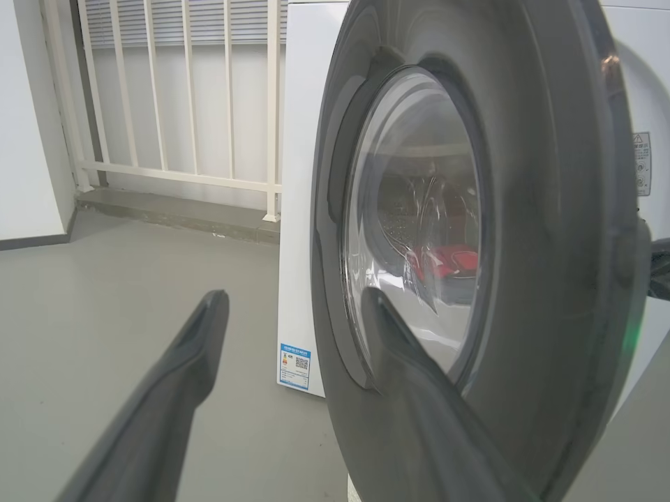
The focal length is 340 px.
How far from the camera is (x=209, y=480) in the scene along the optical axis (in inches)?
21.72

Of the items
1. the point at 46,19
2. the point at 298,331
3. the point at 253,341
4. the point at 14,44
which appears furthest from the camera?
the point at 46,19

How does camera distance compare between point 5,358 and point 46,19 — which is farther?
point 46,19

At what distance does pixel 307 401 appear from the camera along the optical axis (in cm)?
74.3

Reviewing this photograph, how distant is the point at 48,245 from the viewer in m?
1.382

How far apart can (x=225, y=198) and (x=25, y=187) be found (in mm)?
855

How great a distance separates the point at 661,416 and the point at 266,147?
1518 mm

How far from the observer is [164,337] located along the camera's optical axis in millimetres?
887

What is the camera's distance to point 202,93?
4.880ft

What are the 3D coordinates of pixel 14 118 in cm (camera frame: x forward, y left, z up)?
(116.1, 123.0, 52.0)

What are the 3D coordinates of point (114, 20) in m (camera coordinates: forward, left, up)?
(1.406, 0.968, 1.024)

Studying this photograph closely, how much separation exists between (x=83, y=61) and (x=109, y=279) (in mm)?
1168

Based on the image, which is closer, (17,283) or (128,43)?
(17,283)

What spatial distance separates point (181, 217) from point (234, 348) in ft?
3.358

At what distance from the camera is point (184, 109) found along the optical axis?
152.8 cm

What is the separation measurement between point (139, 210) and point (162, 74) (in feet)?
2.205

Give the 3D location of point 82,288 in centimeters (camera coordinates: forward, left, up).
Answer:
(107.4, 87.5, -13.1)

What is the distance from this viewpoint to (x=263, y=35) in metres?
1.334

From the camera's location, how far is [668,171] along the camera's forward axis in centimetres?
46.7

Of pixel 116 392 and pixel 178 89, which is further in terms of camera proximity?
pixel 178 89

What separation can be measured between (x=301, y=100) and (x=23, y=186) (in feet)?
4.651

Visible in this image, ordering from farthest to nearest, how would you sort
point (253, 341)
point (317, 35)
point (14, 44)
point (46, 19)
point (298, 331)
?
point (46, 19)
point (14, 44)
point (253, 341)
point (298, 331)
point (317, 35)

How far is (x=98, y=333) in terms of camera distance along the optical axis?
0.870 metres
